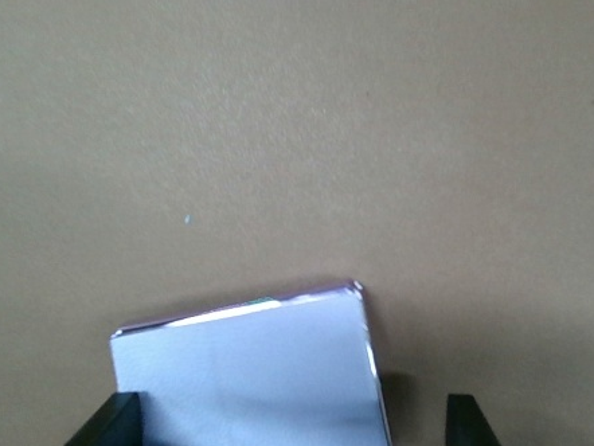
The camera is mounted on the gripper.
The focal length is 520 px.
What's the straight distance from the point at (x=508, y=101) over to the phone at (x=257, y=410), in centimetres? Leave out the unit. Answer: 11.9
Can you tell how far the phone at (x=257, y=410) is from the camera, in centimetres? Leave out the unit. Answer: 14.8
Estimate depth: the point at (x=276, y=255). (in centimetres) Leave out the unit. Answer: 16.3
